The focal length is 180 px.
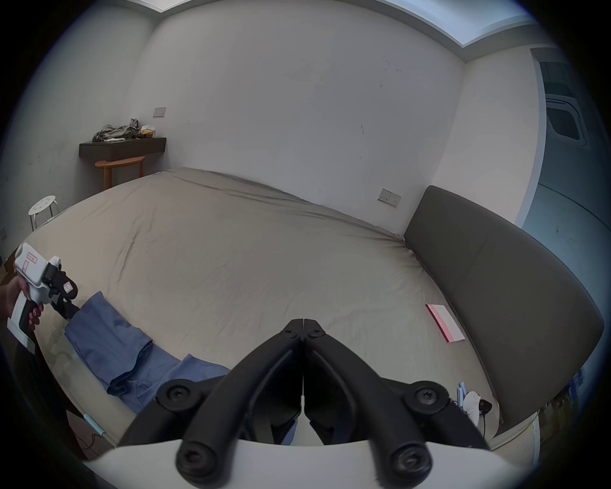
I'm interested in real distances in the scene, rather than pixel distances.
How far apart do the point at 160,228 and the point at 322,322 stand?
0.645 meters

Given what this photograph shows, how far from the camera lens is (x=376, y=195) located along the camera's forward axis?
1.287 m

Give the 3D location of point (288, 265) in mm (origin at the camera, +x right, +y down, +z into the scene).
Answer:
(-59, 70, 609)

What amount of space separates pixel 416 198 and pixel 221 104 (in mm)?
1725

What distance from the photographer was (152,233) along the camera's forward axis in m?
0.491

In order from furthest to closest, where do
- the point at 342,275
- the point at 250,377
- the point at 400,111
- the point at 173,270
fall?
the point at 400,111, the point at 342,275, the point at 173,270, the point at 250,377

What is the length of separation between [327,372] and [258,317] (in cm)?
37.8

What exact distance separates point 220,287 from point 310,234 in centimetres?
52.5

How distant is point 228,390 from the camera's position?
45 millimetres

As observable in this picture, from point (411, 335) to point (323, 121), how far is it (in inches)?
51.96

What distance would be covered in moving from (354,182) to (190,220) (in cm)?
110.0

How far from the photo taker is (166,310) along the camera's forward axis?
0.313m

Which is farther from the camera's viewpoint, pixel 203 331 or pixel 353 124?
pixel 353 124

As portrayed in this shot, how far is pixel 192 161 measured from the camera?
49.29 inches

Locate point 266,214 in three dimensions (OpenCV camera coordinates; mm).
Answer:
(-200, -157, 909)

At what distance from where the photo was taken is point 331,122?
1.069 metres

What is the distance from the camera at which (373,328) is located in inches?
18.57

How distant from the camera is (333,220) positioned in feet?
3.748

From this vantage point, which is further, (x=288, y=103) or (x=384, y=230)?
(x=384, y=230)

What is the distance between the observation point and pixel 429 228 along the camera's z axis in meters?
1.041

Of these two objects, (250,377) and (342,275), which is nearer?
(250,377)

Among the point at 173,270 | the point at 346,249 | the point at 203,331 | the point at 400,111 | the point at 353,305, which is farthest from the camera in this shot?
the point at 400,111

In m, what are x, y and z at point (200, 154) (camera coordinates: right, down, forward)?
(-0.883, -0.758, 1.222)
